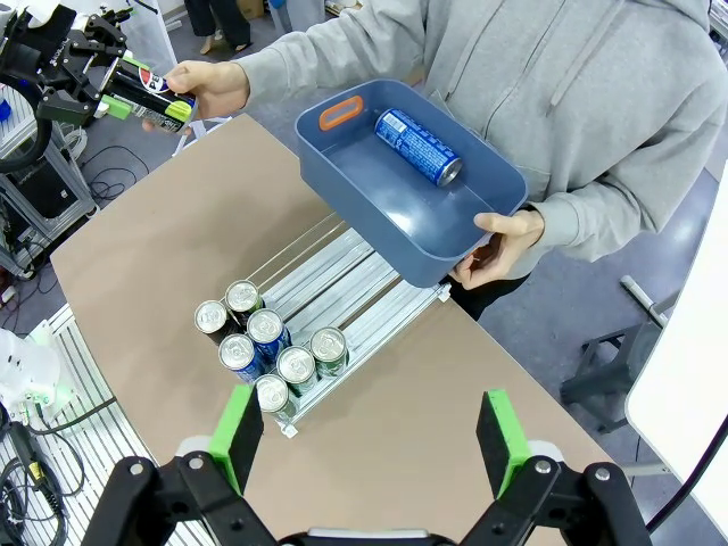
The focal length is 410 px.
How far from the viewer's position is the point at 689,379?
2.260 ft

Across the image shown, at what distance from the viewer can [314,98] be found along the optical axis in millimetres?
2155

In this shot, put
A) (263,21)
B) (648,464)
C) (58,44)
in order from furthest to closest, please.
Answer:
(263,21) → (648,464) → (58,44)

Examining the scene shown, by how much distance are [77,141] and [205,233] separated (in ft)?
6.588

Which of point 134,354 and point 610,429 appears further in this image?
point 610,429

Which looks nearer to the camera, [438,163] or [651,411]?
[438,163]

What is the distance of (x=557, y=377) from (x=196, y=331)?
1.484m

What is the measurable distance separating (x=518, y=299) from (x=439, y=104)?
1327mm

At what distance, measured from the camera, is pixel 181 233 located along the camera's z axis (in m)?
0.785

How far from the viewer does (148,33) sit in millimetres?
1461

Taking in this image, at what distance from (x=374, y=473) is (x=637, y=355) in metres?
1.126

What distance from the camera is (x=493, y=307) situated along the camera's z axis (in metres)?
1.709

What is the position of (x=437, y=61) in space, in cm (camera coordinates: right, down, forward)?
(11.4, -33.7, 55.3)

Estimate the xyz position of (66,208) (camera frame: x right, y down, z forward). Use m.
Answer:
(-1.468, -0.370, 1.634)

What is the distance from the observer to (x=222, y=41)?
2366 millimetres

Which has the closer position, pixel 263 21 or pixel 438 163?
pixel 438 163

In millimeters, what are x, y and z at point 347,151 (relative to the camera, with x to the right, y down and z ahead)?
(-22, -198, 594)

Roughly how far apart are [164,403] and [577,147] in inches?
30.31

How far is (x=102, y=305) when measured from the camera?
71.4 centimetres

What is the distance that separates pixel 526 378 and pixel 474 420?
0.126 m

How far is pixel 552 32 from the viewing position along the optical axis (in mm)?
402

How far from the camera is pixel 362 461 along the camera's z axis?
0.623 m

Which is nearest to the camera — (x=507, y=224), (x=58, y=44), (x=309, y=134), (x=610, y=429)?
(x=58, y=44)
